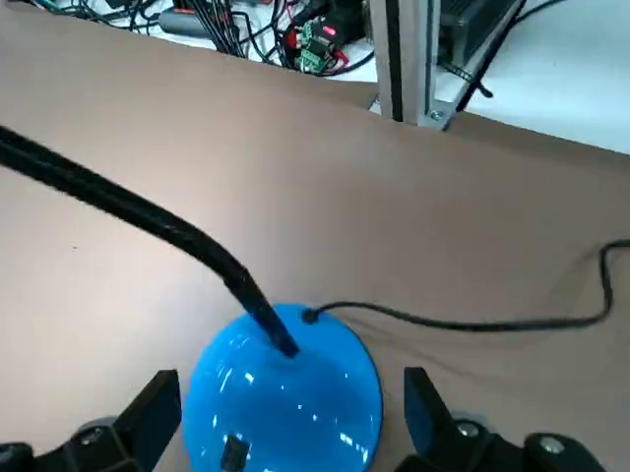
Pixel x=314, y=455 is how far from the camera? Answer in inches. 9.0 in
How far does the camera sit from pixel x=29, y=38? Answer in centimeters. 61.5 cm
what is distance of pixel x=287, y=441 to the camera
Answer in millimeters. 234 mm
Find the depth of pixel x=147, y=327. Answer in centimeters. 31.1 cm
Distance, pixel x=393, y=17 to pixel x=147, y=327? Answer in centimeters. 30.4 cm
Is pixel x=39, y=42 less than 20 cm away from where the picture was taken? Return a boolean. False
